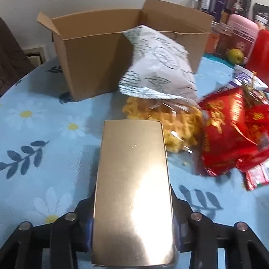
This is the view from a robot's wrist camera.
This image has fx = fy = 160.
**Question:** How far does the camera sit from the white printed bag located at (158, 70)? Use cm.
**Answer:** roughly 12.1 centimetres

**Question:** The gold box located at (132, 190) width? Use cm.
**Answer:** roughly 4.5 centimetres

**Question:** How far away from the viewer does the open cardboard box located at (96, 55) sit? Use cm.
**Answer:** roughly 15.4 centimetres

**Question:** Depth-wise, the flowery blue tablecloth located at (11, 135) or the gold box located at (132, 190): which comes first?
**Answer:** the gold box

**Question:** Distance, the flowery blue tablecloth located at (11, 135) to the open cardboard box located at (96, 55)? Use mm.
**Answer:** roughly 132 millimetres

